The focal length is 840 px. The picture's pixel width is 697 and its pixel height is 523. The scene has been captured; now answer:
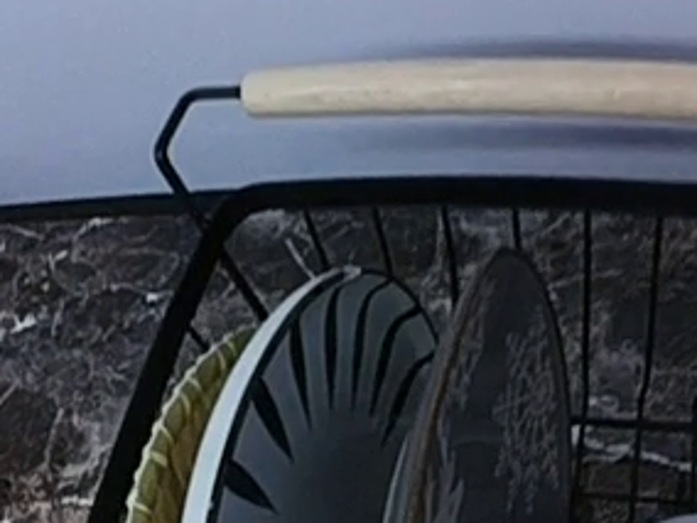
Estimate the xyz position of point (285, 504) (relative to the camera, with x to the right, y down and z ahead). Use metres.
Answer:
(-0.019, 0.073, 0.245)

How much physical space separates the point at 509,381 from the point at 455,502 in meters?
0.054

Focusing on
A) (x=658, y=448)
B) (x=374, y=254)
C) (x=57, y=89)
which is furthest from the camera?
(x=57, y=89)

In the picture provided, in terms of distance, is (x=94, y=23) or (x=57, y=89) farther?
(x=57, y=89)

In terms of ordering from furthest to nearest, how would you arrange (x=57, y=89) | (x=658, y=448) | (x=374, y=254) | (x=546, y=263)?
(x=57, y=89), (x=374, y=254), (x=546, y=263), (x=658, y=448)

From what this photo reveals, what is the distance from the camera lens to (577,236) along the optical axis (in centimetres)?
46.0

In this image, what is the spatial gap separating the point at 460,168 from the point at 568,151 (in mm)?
68

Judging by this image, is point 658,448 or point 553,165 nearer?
point 658,448

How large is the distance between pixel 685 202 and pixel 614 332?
0.153m

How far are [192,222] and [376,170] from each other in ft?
0.405

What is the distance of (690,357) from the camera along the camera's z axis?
1.305 ft

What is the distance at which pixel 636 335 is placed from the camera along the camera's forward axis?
0.414m

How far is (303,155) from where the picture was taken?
532 millimetres

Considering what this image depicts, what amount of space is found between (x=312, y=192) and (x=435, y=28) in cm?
17.1

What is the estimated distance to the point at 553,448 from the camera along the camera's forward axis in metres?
0.331

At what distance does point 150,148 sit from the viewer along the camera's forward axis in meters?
0.555

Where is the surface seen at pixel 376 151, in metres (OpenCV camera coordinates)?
(0.017, -0.068, 0.518)

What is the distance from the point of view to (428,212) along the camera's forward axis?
49.7 cm

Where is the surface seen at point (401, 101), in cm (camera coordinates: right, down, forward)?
(1.7, -5.2, 27.0)

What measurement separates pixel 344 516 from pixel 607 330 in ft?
0.662

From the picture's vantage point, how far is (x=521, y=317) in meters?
0.283

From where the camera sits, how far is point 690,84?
240mm
